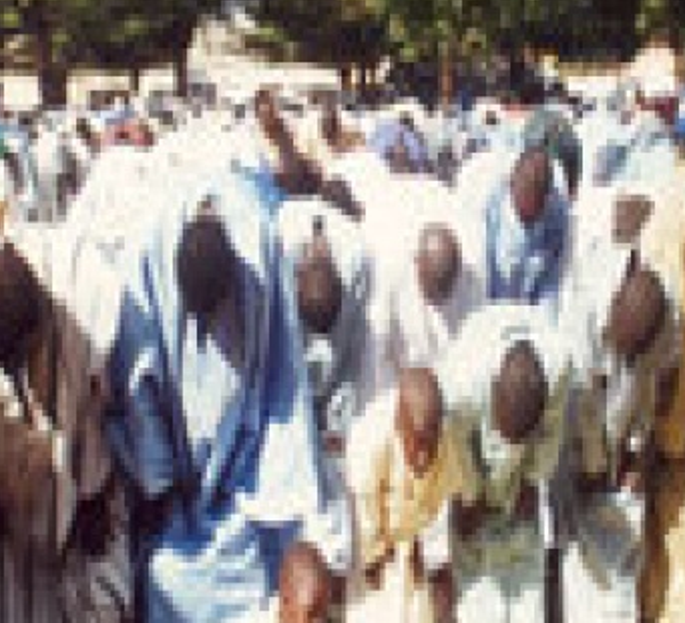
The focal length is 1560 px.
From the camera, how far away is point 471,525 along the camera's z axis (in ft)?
16.7

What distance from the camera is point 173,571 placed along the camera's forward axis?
16.0ft

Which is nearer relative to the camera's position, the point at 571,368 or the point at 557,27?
the point at 571,368

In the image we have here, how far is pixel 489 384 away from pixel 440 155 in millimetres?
8101

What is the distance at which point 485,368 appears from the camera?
4818 mm

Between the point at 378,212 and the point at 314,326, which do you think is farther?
the point at 378,212

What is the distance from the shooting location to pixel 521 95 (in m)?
21.0

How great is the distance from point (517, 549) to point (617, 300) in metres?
0.88

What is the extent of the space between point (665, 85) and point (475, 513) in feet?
101

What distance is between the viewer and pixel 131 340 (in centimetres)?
482

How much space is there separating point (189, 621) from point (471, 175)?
3134mm

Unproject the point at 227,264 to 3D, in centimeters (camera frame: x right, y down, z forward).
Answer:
(-35, -14, 478)

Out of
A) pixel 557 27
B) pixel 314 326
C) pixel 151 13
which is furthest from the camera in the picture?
pixel 151 13

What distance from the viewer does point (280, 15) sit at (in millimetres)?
25946

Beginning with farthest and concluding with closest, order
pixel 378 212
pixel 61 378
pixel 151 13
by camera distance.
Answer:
1. pixel 151 13
2. pixel 378 212
3. pixel 61 378

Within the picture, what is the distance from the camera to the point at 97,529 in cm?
471

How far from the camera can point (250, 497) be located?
4.93m

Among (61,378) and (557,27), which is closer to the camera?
(61,378)

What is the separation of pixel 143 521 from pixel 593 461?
58.2 inches

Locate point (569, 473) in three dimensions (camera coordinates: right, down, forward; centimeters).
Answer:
(76, 54, 517)

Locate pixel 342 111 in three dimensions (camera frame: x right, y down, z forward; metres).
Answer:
(0.00, -1.99, 15.49)

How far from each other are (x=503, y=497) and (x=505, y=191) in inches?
82.9

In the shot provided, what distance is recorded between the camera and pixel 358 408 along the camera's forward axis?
19.3 feet
